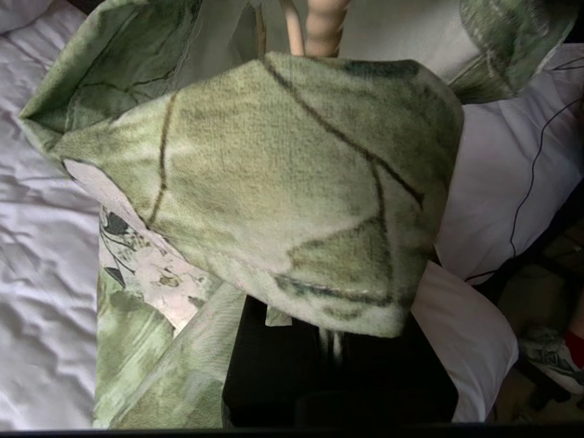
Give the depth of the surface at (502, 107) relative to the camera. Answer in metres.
About 1.042 m.

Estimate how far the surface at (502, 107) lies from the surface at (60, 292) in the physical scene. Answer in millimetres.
About 1078 mm.

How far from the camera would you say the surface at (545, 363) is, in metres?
About 1.177 m.

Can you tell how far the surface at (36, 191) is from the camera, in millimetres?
About 540 mm.

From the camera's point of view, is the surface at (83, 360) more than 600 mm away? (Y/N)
N.

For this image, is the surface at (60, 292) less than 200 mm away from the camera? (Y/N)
N.

